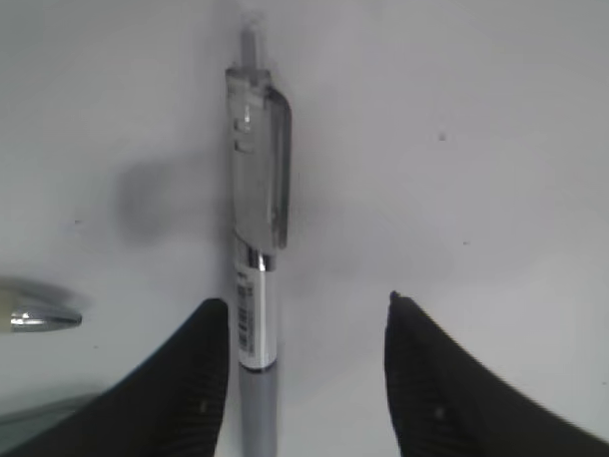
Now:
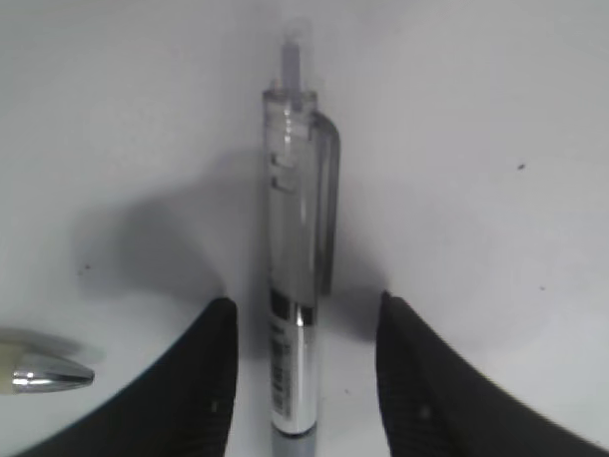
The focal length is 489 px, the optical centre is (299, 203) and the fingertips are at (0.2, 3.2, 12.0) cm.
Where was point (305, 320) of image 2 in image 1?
[266, 265]
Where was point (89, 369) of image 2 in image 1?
[77, 313]
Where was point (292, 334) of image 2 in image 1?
[254, 278]
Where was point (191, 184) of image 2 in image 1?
[170, 154]
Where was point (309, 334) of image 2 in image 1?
[270, 278]
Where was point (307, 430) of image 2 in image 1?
[270, 364]
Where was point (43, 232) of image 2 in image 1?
[40, 191]
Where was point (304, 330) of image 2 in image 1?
[265, 275]
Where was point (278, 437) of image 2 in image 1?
[243, 373]
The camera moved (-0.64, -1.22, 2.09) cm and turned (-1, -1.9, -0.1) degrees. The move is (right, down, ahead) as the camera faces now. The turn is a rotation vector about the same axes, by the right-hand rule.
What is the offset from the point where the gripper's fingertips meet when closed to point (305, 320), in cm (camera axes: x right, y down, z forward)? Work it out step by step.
In image 1: (266, 265)
Lens distortion: small
Without the rotation = (266, 265) rotated by (1, 1.9, 0.1) degrees = (282, 256)
Parallax in y = 256 - 320 = -64 px
Pixels from centre = 256 - 203 = 53 px
Depth = (focal length × move down - pixels from centre × move ahead) / parallax = (489 × (-1.22) - 53 × 2.09) / (-64) = (-596.58 - 110.77) / (-64) = -707.35 / (-64) = 11.1 cm
Right of the camera = (x - centre x) × depth / focal length = (305 - 299) × 11.1 / 489 = 0.1 cm
Down from the camera = (y - centre y) × depth / focal length = (320 - 203) × 11.1 / 489 = 2.7 cm
Offset = (right, down, depth) - fingertips = (0.1, 2.7, 11.1) - (0.2, 3.2, 12.0) = (-0.1, -0.5, -0.9) cm
If I closed now, would that point be between the fingertips? yes
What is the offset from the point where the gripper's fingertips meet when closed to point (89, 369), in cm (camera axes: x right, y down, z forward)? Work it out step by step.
In image 1: (77, 313)
Lens distortion: small
Without the rotation = (77, 313) rotated by (1, 1.9, 0.1) degrees = (97, 302)
Parallax in y = 302 - 369 = -67 px
Pixels from centre = 302 - 203 = 99 px
Depth = (focal length × move down - pixels from centre × move ahead) / parallax = (489 × (-1.22) - 99 × 2.09) / (-67) = (-596.58 - 206.91) / (-67) = -803.49 / (-67) = 12.0 cm
Right of the camera = (x - centre x) × depth / focal length = (89 - 299) × 12.0 / 489 = -5.2 cm
Down from the camera = (y - centre y) × depth / focal length = (369 - 203) × 12.0 / 489 = 4.1 cm
Offset = (right, down, depth) - fingertips = (-5.2, 4.1, 12.0) - (0.2, 3.2, 12.0) = (-5.4, 0.9, 0.0) cm
If I closed now, would that point be between the fingertips? no
